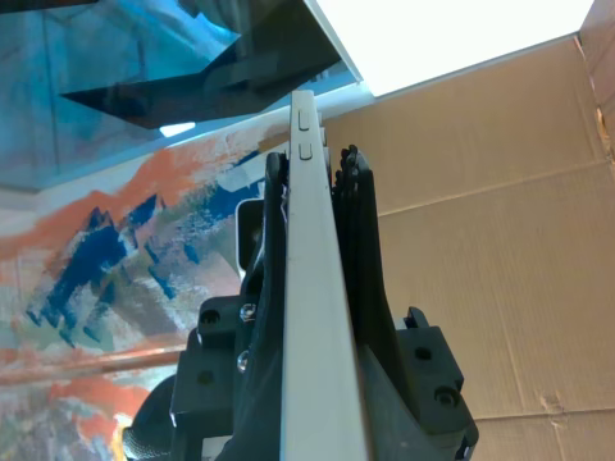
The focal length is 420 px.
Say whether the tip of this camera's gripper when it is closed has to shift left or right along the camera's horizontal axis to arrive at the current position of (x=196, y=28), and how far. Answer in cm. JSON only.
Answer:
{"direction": "left", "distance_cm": 18.8}

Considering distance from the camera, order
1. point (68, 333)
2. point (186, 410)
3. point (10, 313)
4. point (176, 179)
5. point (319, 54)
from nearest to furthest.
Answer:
point (186, 410) → point (319, 54) → point (176, 179) → point (68, 333) → point (10, 313)

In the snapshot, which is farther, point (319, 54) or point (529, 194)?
point (319, 54)

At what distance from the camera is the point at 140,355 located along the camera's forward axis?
947 mm

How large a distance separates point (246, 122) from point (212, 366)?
0.785m

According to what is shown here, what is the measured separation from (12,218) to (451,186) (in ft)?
3.693

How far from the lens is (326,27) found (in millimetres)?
589

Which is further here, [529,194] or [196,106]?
[196,106]

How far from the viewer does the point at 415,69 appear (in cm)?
70.5

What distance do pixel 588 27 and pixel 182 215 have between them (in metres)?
0.819

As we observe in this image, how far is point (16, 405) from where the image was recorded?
1.089 m

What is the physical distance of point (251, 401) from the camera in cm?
7.5

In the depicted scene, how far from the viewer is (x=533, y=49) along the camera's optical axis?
684mm

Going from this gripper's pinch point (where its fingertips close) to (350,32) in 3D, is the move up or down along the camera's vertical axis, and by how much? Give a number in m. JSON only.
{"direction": "up", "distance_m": 0.323}

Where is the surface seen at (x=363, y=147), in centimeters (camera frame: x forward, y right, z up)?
(78.0, 10.5, 15.5)

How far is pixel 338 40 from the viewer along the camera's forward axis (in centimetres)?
61.4

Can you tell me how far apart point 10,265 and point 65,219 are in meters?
0.231

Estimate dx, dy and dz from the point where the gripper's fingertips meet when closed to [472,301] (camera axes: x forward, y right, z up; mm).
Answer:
(607, 279, -87)

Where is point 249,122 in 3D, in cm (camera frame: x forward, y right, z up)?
(87.2, -12.2, 22.7)

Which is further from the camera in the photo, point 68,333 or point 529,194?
point 68,333

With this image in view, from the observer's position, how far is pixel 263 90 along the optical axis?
2.758ft

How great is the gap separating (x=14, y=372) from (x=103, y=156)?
61.8 centimetres

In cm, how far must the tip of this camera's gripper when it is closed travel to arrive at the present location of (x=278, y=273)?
2.6

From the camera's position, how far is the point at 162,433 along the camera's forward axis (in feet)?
0.464

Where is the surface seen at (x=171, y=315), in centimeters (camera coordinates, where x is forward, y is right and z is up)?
(92.2, -30.1, -18.8)

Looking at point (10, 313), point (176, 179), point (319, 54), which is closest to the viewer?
point (319, 54)

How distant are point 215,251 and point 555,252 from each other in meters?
0.636
